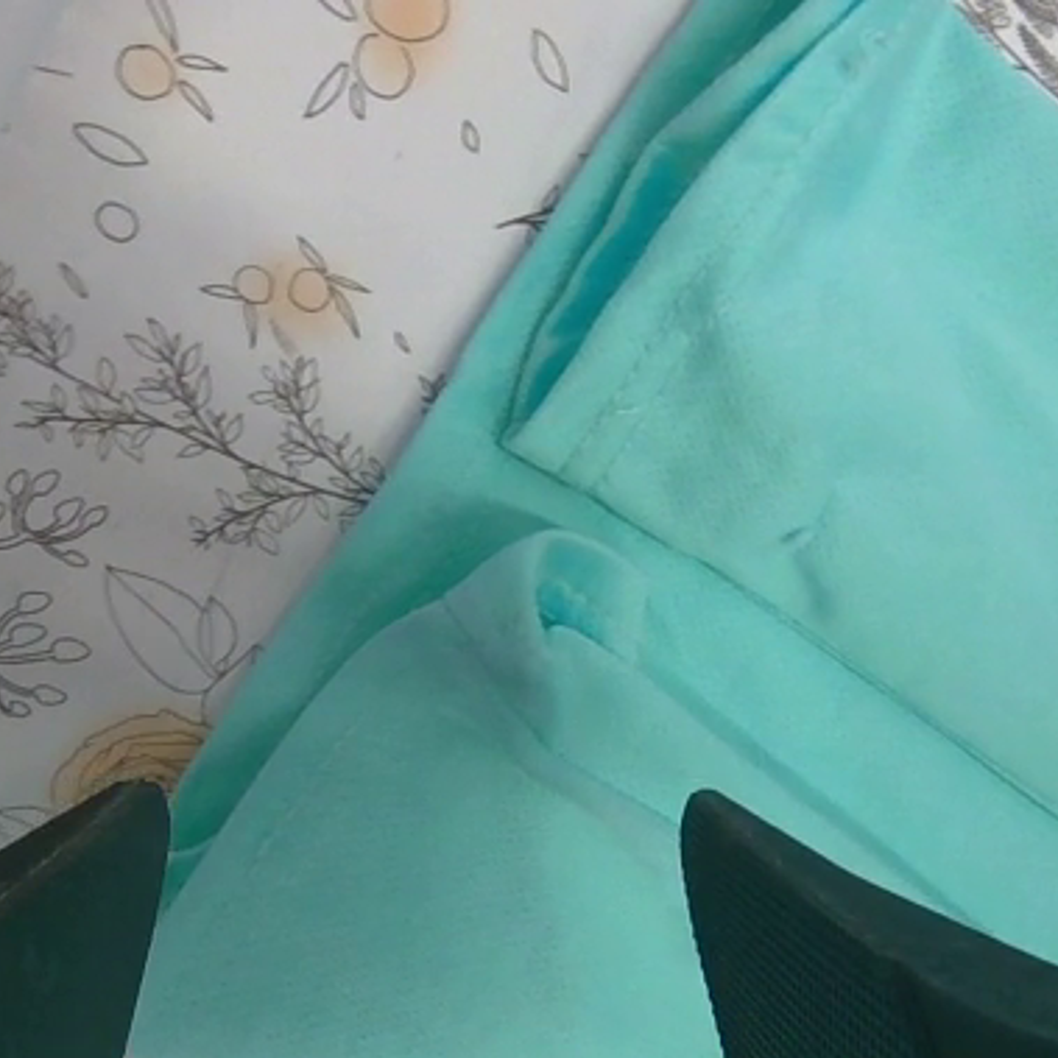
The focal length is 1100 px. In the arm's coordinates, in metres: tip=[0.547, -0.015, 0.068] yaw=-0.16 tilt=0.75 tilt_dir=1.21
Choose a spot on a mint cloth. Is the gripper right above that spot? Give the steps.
Mint cloth: at (872, 487)
Going straight down, the gripper lands at: (372, 747)
Offset right in the picture ≈ 0.091 m
Offset up in the picture ≈ 0.046 m
Picture right, in the arm's axes = (cos(yaw), sin(yaw)) = (cos(-0.16), sin(-0.16)) = (0.987, -0.159)
Picture up, in the arm's axes = (-sin(yaw), cos(yaw)) = (0.159, 0.987)
Move = offset right · picture right + offset up · picture up = 0.091 · (0.987, -0.159) + 0.046 · (0.159, 0.987) = (0.097, 0.031) m
Goal = tip + move = (0.547, -0.015) + (0.097, 0.031) = (0.644, 0.016) m
Distance to move = √(0.097² + 0.031²) = 0.102 m
Lined up (within 0.02 m)? 0.102 ≥ 0.02, so no
